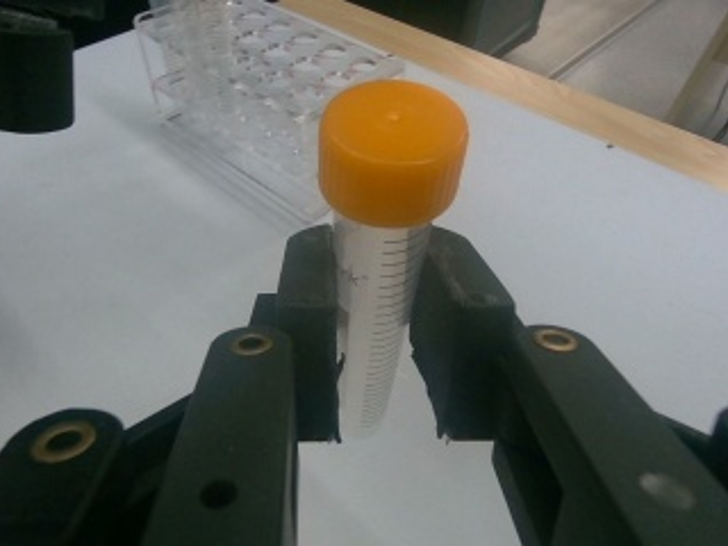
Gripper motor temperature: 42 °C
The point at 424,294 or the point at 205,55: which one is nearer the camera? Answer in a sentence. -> The point at 424,294 is in front.
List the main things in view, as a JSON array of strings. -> ["tube with an orange cap", "clear rack", "black gripper", "white tabletop with a wooden edge"]
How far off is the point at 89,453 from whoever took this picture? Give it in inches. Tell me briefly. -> 2.1 in from the camera.
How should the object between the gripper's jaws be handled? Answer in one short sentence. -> Hold it upright with a gentle but firm grip so that it doesn't slip or get crushed.
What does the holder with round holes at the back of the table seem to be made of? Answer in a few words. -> Clear plastic
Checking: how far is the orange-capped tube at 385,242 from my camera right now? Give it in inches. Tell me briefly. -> 2.8 in, roughly.
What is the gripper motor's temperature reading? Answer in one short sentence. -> The gripper motor's temperature is 42 °C.
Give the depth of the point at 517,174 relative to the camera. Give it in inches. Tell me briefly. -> Roughly 13.3 in from the viewpoint.
